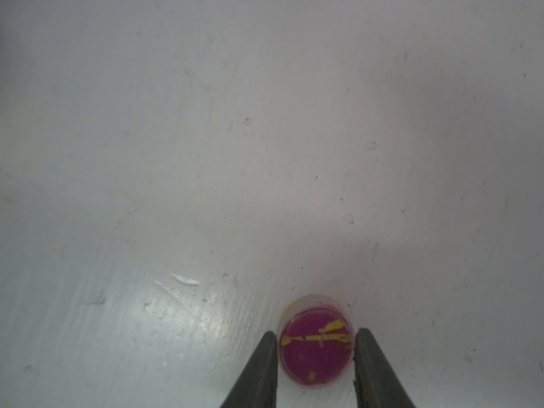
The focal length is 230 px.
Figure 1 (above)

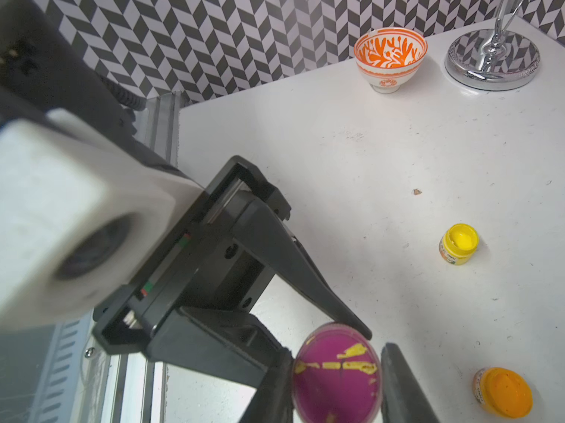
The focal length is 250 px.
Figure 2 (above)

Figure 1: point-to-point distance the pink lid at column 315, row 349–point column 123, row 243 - 9 cm
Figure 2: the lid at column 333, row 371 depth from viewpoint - 9 cm
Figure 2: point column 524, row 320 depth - 21 cm
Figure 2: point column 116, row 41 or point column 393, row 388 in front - point column 393, row 388
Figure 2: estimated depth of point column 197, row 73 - 51 cm
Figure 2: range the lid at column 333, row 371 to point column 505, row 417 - 22 cm
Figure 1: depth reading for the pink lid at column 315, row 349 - 8 cm
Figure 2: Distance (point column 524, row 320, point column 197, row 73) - 60 cm
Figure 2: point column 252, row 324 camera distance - 13 cm
